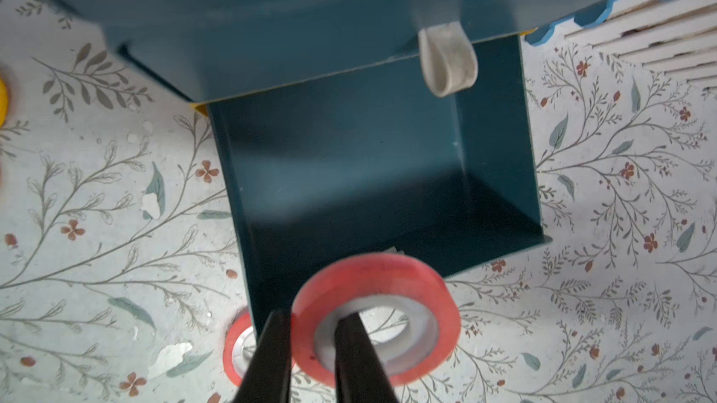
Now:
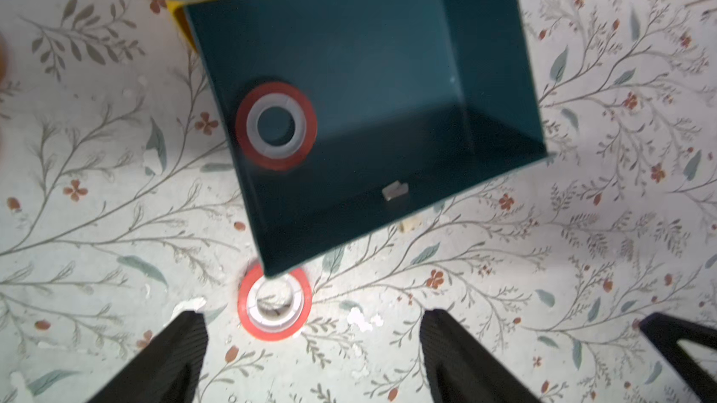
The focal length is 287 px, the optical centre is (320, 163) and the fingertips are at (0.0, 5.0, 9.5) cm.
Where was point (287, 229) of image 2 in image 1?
[278, 280]
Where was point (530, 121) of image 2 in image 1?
[529, 201]
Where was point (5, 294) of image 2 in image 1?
out of view
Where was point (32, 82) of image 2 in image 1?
[40, 122]
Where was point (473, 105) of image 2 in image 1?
[474, 173]
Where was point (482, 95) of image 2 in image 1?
[483, 165]
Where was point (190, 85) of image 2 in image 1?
[194, 133]
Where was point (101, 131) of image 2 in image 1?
[103, 174]
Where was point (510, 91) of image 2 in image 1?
[511, 171]
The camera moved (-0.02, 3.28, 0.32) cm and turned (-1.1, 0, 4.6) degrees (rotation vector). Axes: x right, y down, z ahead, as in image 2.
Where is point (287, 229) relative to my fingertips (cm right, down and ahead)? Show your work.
In image 1: (278, 280)
Lens distortion: small, but non-square pixels can throw off triangulation
Estimated depth ~ 20.1 cm
Right of the camera ~ -2.4 cm
Down from the camera ~ 4.4 cm
From the fingertips = (right, down, depth) - fingertips = (-2.4, 4.4, 20.1) - (0.0, 5.0, 9.5) = (-2.4, -0.6, 10.6) cm
Between the fingers? no
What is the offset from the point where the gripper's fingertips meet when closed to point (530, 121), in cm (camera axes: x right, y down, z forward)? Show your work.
In image 1: (529, 201)
Lens distortion: small, but non-square pixels can throw off triangulation
Estimated depth ~ 18.7 cm
Right of the camera ~ 13.8 cm
Down from the camera ~ -2.5 cm
From the fingertips = (right, down, depth) - fingertips = (13.8, -2.5, 18.7) - (0.0, 5.0, 9.5) = (13.8, -7.5, 9.2) cm
Between the fingers? no
